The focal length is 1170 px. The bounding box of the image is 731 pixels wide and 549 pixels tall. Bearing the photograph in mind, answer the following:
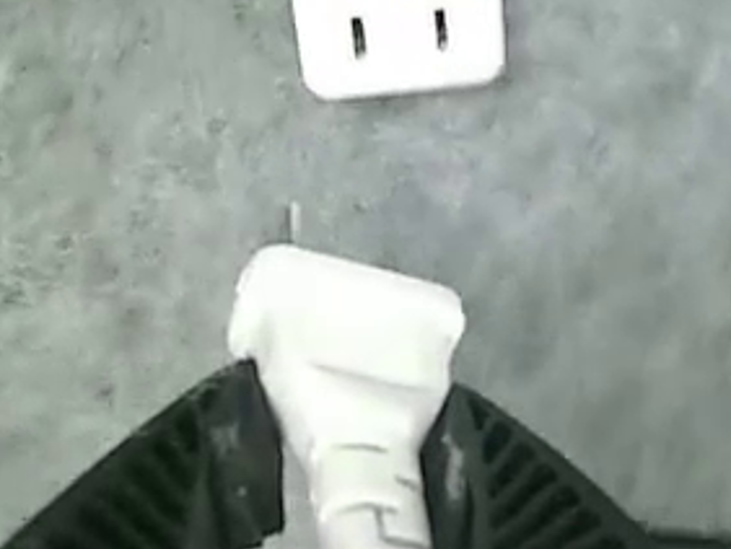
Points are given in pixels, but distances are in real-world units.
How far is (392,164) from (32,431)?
82mm

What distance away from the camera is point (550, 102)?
194 millimetres

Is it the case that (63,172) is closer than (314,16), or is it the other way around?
(314,16)

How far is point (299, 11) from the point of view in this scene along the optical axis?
16.8 centimetres

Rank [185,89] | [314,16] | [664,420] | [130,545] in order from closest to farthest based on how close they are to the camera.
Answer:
[130,545], [314,16], [185,89], [664,420]

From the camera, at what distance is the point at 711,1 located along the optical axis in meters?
0.188

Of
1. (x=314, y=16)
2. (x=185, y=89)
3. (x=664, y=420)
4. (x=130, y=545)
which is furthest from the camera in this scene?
(x=664, y=420)

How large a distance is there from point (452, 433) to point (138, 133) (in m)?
0.098

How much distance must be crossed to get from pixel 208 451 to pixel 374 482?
16mm

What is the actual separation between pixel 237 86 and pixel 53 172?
0.033 m

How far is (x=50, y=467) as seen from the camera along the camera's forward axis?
0.724 ft

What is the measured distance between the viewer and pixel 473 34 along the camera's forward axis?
0.554 ft

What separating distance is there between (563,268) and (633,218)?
0.015 meters

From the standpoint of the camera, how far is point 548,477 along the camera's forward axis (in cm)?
11.0

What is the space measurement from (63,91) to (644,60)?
0.311ft

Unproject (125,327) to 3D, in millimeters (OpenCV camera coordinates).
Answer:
(-42, 9, 208)

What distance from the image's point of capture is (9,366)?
210 mm

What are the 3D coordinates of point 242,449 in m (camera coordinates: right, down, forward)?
(-0.012, 0.017, 0.113)

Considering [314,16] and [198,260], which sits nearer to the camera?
[314,16]

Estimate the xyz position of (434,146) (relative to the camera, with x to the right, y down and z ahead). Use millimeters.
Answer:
(12, -22, 196)

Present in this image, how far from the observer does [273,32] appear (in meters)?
0.186

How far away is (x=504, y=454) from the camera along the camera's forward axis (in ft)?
0.368

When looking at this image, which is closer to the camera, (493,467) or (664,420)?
(493,467)
